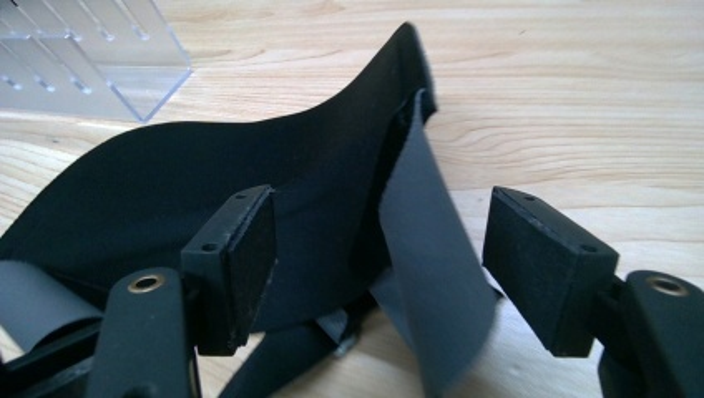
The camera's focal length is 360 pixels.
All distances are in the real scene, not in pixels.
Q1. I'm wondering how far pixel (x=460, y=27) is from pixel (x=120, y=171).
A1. The Euclidean distance from pixel (x=120, y=171) to pixel (x=460, y=27) measures 0.241 m.

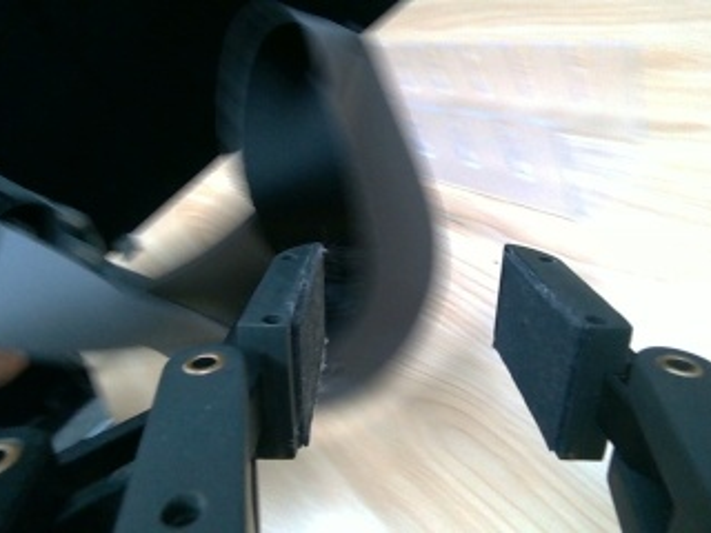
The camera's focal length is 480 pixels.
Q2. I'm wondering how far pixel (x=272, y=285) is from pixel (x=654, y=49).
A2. The Euclidean distance from pixel (x=654, y=49) to pixel (x=272, y=285) measures 0.363 m.

